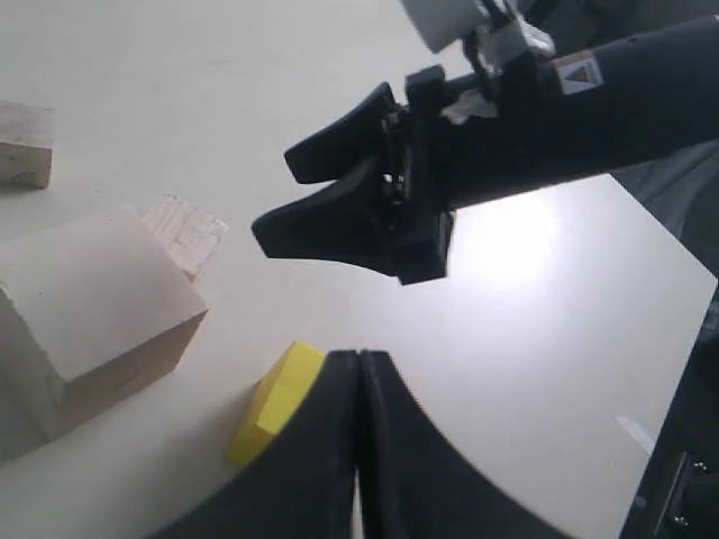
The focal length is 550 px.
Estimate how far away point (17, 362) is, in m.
0.287
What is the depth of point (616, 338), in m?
0.597
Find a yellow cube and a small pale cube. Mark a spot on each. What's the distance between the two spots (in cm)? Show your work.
Yellow cube: pixel (283, 387), depth: about 31.8 cm
Small pale cube: pixel (101, 313), depth: about 27.4 cm
Difference across the image: about 9.6 cm
Depth difference = 31.8 - 27.4 = 4.4 cm
Total distance = sqrt(difference across the image^2 + depth difference^2) = sqrt(9.6^2 + 4.4^2) = 10.6 cm
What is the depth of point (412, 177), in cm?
23.4
